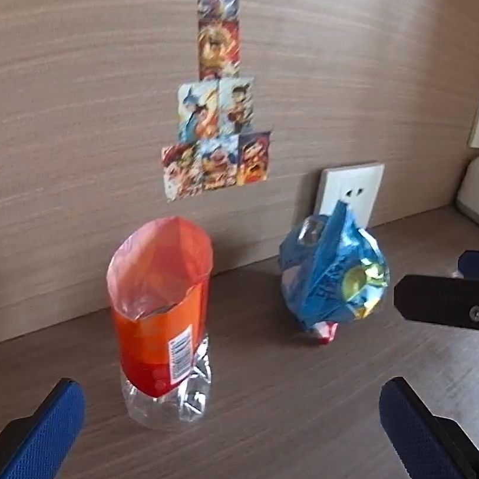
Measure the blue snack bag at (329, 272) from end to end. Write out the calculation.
Real size ≈ 8.2 cm
Opposite edges: (297, 228), (363, 317)
Size in pixels = sqrt((363 - 297)^2 + (317 - 228)^2) = 111 px
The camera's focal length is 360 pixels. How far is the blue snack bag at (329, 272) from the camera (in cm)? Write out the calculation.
Distance from the camera = focal length * real size / size in pixels = 360 * 8.2 / 111 = 26.6 cm
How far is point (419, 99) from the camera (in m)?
0.30
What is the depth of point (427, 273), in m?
0.34
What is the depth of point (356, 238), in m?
0.25
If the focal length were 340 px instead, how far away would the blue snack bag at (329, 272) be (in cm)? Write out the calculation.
Distance from the camera = focal length * real size / size in pixels = 340 * 8.2 / 111 = 25.1 cm
